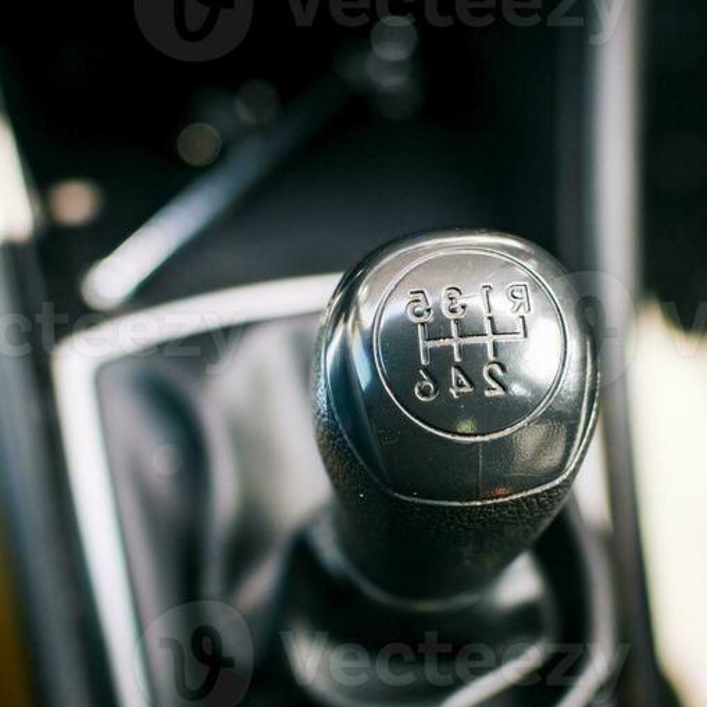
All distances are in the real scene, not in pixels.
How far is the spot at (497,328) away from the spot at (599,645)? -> Around 111 mm.
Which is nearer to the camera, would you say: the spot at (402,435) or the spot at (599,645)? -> The spot at (402,435).
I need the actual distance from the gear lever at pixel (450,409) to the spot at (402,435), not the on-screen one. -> Around 10 mm.
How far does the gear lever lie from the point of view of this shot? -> Around 281 mm.
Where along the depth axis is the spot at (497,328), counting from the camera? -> Around 281 mm.
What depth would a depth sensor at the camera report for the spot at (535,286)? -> Around 285 mm.
